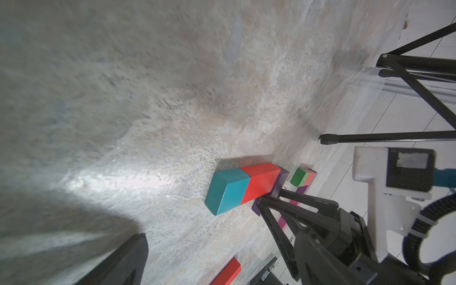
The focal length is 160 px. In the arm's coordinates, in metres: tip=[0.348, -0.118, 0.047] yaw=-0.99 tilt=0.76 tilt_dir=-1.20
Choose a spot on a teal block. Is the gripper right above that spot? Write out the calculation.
Teal block: pixel (230, 181)
Where the gripper would land: (189, 203)
Offset right in the image ≈ 0.026 m
Offset up in the image ≈ 0.013 m
Image right, in the arm's axes = (cos(yaw), sin(yaw)) = (cos(-0.99), sin(-0.99)) = (0.549, -0.836)
Image up, in the arm's axes = (-sin(yaw), cos(yaw)) = (0.836, 0.549)
Move = offset right · image right + offset up · image up = 0.026 · (0.549, -0.836) + 0.013 · (0.836, 0.549) = (0.025, -0.015) m
New position = tip + move = (0.348, -0.118) + (0.025, -0.015) = (0.373, -0.133) m
Length of the move = √(0.025² + (-0.015)²) = 0.029 m
Lined up (within 0.02 m)? 0.029 ≥ 0.02, so no
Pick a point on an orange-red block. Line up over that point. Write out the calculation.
Orange-red block: pixel (263, 173)
Where the gripper would land: (189, 203)
Offset right in the image ≈ 0.068 m
Offset up in the image ≈ -0.005 m, after correcting for the viewing angle (in raw pixels, the point is above the landing spot)
Image right, in the arm's axes = (cos(yaw), sin(yaw)) = (cos(-0.99), sin(-0.99)) = (0.549, -0.836)
Image up, in the arm's axes = (-sin(yaw), cos(yaw)) = (0.836, 0.549)
Move = offset right · image right + offset up · image up = 0.068 · (0.549, -0.836) + (-0.005) · (0.836, 0.549) = (0.033, -0.060) m
New position = tip + move = (0.348, -0.118) + (0.033, -0.060) = (0.381, -0.178) m
Length of the move = √(0.033² + (-0.060)²) = 0.068 m
Lined up before the move (within 0.02 m)? 0.068 ≥ 0.02, so no
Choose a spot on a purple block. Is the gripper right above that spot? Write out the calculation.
Purple block: pixel (277, 187)
Where the gripper would land: (189, 203)
Offset right in the image ≈ 0.108 m
Offset up in the image ≈ -0.051 m, after correcting for the viewing angle (in raw pixels, the point is above the landing spot)
Image right, in the arm's axes = (cos(yaw), sin(yaw)) = (cos(-0.99), sin(-0.99)) = (0.549, -0.836)
Image up, in the arm's axes = (-sin(yaw), cos(yaw)) = (0.836, 0.549)
Move = offset right · image right + offset up · image up = 0.108 · (0.549, -0.836) + (-0.051) · (0.836, 0.549) = (0.017, -0.118) m
New position = tip + move = (0.348, -0.118) + (0.017, -0.118) = (0.365, -0.236) m
Length of the move = √(0.017² + (-0.118)²) = 0.119 m
Lined up (within 0.02 m)? 0.119 ≥ 0.02, so no
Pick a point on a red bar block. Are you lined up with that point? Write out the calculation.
Red bar block: pixel (231, 270)
Where the gripper would land: (189, 203)
Offset right in the image ≈ 0.044 m
Offset up in the image ≈ -0.182 m
Image right, in the arm's axes = (cos(yaw), sin(yaw)) = (cos(-0.99), sin(-0.99)) = (0.549, -0.836)
Image up, in the arm's axes = (-sin(yaw), cos(yaw)) = (0.836, 0.549)
Move = offset right · image right + offset up · image up = 0.044 · (0.549, -0.836) + (-0.182) · (0.836, 0.549) = (-0.128, -0.137) m
New position = tip + move = (0.348, -0.118) + (-0.128, -0.137) = (0.220, -0.255) m
Length of the move = √((-0.128)² + (-0.137)²) = 0.187 m
Lined up (within 0.02 m)? 0.187 ≥ 0.02, so no
